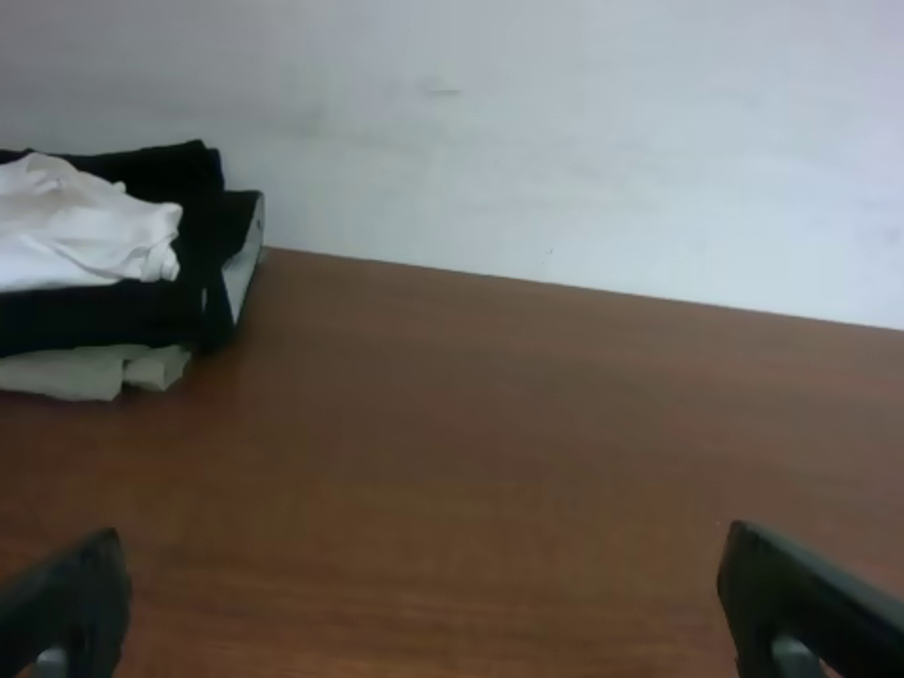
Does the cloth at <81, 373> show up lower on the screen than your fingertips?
No
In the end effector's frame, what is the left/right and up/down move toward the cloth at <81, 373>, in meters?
Left by 0.214 meters, down by 0.110 meters
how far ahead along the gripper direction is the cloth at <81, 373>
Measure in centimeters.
25.4 centimeters
